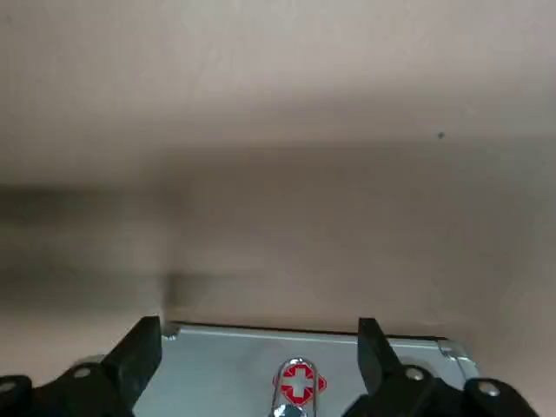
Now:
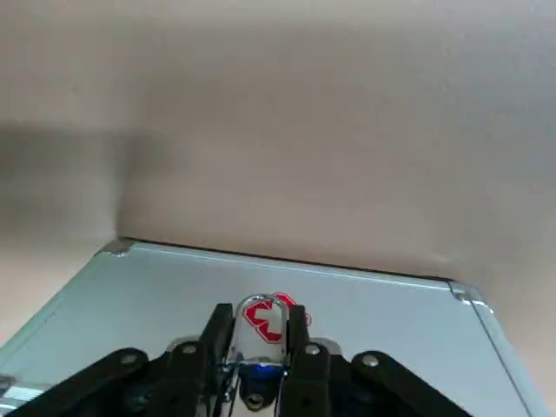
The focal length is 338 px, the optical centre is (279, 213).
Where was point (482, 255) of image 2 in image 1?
[462, 317]
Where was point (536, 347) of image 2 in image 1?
[528, 390]
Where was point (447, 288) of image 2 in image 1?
[437, 347]
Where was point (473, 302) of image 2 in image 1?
[457, 358]
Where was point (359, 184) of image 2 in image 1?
[354, 270]
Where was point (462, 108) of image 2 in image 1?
[423, 212]
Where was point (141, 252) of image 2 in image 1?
[188, 334]
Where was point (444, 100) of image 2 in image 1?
[408, 208]
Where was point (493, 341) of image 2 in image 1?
hidden
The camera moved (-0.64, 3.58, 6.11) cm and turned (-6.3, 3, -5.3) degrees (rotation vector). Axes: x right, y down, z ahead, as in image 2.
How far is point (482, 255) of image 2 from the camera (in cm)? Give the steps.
In image 1: (462, 317)
Lens distortion: small
With the camera's turn undone = (462, 317) rotated by (6.3, -3, 5.3) degrees = (427, 290)
Shift in x = 427 - 482 = -55 px
Pixels from centre = 427 - 279 = 148 px
Depth = (focal length · move right - pixels from centre · move ahead) / shift = (338 · (-0.64) - 148 · 6.11) / (-55) = (-216.32 - 904.28) / (-55) = -1120.6 / (-55) = 20.4 cm
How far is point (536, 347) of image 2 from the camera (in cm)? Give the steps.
In image 1: (528, 390)
Lens distortion: small
With the camera's turn undone = (528, 390) rotated by (6.3, -3, 5.3) degrees = (476, 359)
Shift in x = 476 - 536 = -60 px
Pixels from centre = 476 - 279 = 197 px
Depth = (focal length · move right - pixels from centre · move ahead) / shift = (338 · (-0.64) - 197 · 6.11) / (-60) = (-216.32 - 1203.67) / (-60) = -1419.99 / (-60) = 23.7 cm
